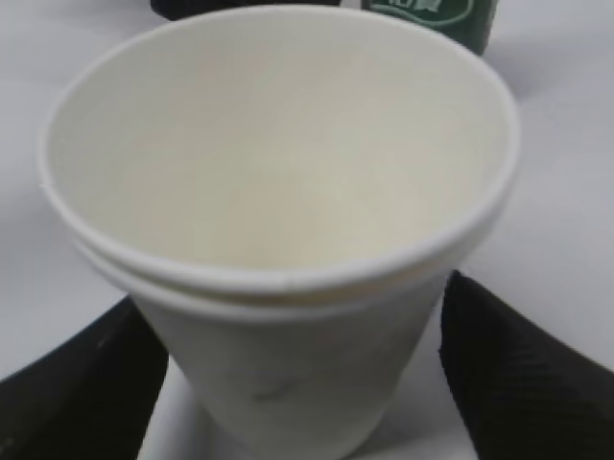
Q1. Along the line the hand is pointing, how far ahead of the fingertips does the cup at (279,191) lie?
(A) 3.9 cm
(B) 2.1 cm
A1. B

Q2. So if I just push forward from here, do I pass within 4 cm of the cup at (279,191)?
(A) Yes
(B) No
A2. A

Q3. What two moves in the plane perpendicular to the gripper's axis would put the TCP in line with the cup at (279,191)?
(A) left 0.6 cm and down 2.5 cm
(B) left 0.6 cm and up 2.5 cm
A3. B

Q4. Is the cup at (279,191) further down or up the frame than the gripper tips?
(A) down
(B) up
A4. B

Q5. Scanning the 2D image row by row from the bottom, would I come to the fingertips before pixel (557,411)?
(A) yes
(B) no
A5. B

